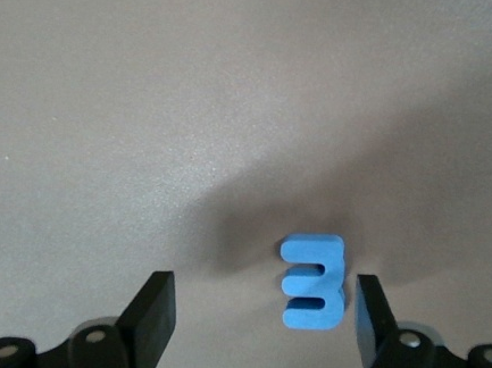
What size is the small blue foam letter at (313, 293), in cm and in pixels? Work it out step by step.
Physical size ≈ 3.8 cm
Edges: (313, 234), (313, 328)
Size in the image = 328 - 234 = 94 px
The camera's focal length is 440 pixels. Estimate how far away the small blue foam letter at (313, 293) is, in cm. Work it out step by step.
Depth = focal length · physical size / size in the image = 440 · 3.8 / 94 = 17.8 cm
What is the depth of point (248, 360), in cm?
18.5
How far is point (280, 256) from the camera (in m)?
0.178
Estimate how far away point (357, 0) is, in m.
0.162
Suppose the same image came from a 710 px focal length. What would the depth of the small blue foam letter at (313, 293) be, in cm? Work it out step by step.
Depth = focal length · physical size / size in the image = 710 · 3.8 / 94 = 28.7 cm
